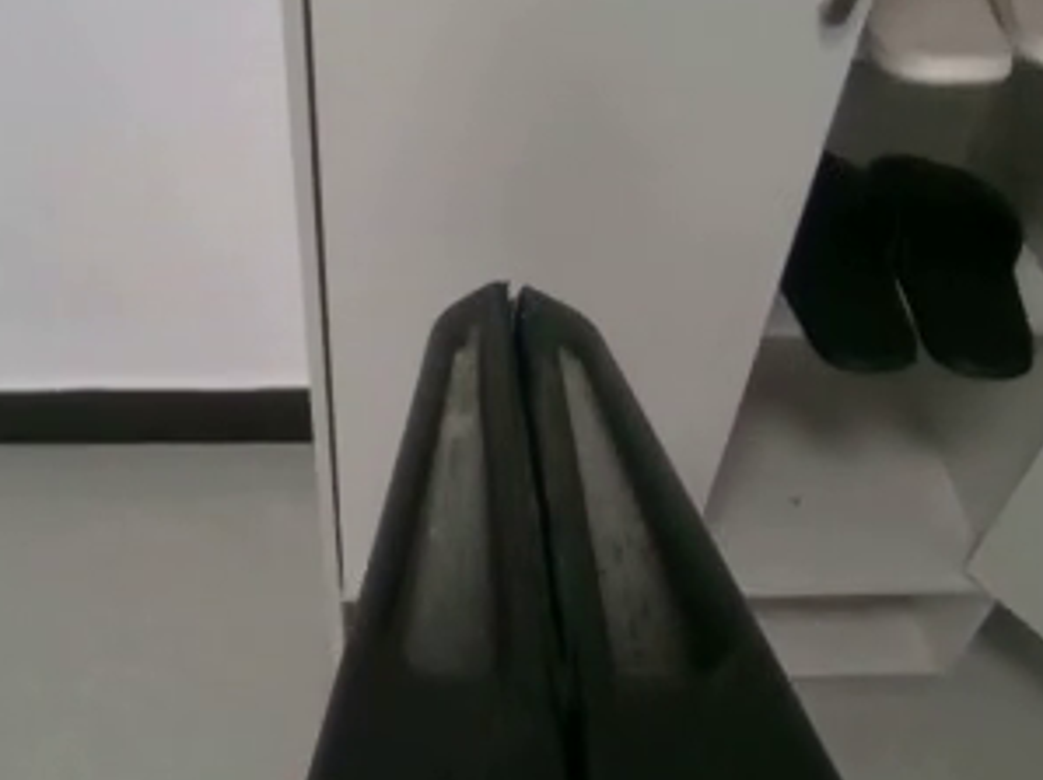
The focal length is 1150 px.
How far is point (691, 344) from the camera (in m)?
0.60
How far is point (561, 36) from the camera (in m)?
0.47
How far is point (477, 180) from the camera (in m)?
0.52
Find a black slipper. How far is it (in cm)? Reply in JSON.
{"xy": [957, 250], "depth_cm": 71.4}
